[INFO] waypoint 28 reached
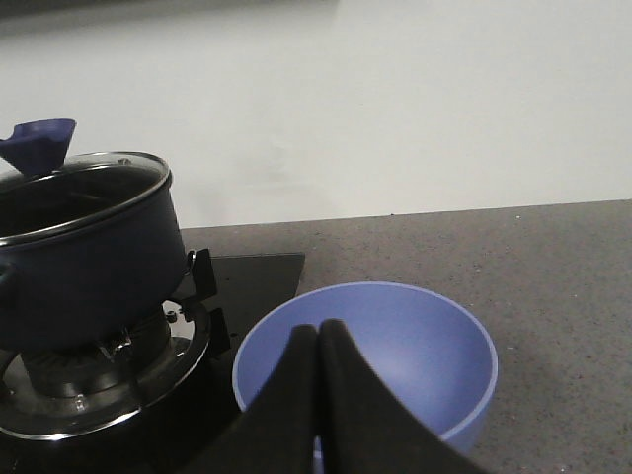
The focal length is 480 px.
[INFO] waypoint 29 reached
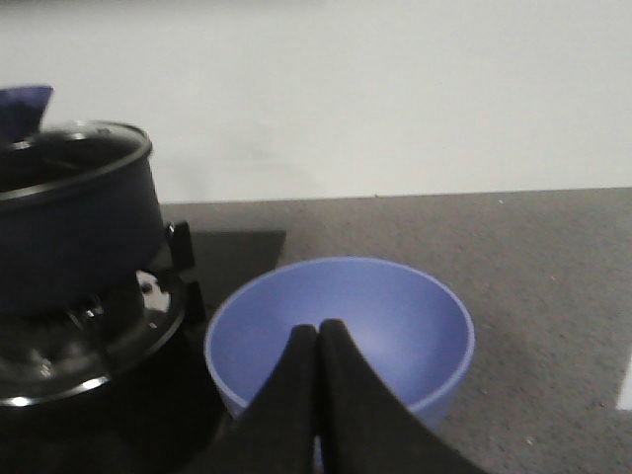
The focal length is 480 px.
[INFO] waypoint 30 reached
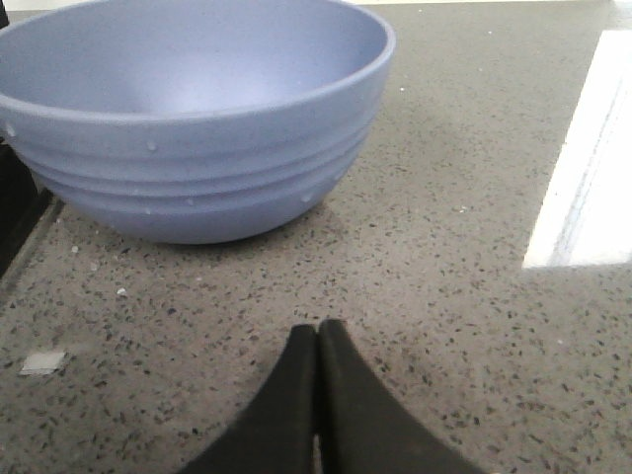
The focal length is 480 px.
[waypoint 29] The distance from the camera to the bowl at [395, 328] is 33.8 centimeters.
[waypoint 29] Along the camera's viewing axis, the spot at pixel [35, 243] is 28.2 centimeters out.
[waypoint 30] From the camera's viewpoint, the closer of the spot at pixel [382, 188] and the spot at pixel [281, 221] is the spot at pixel [281, 221].
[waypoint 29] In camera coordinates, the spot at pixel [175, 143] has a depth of 61.8 centimeters.
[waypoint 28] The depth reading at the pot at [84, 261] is 29.7 centimeters.
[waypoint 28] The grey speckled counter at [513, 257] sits 50.4 centimeters from the camera.
